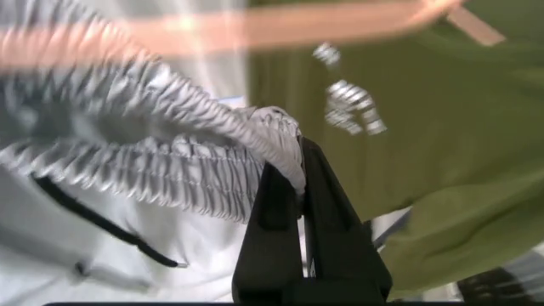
est. distance the surface at <198, 73> to the surface at <207, 67> (m): 0.06
the surface at <207, 67> distance to camera (m): 1.20
the surface at <198, 73> z distance from camera (m): 1.23
